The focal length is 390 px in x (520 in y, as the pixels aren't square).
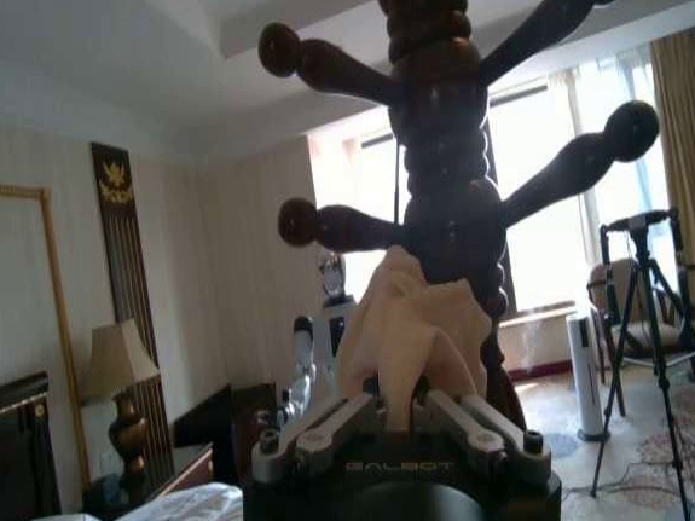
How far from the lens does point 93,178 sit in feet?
9.079

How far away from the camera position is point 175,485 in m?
2.370

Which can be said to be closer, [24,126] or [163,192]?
[24,126]

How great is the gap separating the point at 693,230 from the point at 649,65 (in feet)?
4.185

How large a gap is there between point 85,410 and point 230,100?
6.550 ft

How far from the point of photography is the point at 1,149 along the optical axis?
223.5cm

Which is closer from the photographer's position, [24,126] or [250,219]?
[24,126]

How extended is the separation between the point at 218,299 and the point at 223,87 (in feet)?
5.124

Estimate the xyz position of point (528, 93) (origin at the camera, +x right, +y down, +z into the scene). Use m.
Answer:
(1.987, -1.372, 4.203)

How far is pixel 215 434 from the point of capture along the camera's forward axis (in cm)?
297.4

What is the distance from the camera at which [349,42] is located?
2.841 m

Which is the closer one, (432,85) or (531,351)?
(432,85)

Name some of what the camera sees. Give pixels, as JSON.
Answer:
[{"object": "yellow fabric", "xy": [405, 324]}]

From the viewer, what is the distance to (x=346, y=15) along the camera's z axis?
8.284ft

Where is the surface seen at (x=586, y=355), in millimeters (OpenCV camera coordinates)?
(1775, 532, 2825)

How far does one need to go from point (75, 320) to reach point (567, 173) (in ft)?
9.511

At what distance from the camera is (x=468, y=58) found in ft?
1.048

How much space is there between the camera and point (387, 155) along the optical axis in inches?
178.19
